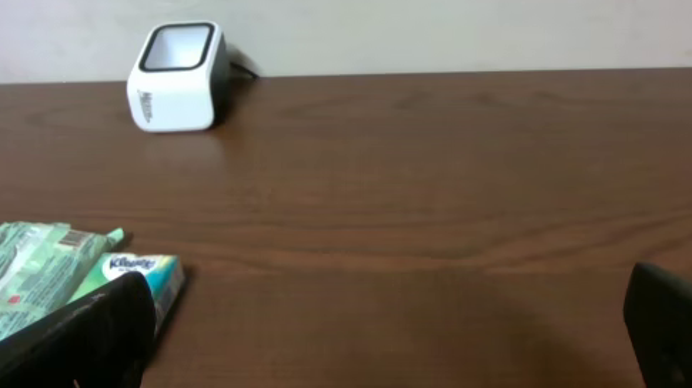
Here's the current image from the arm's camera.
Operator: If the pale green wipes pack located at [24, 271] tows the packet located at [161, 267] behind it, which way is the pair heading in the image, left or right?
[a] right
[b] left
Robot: [b]
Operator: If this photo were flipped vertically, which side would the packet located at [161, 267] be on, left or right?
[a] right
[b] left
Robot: [b]
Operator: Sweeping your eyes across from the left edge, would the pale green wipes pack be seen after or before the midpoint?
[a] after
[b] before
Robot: [b]
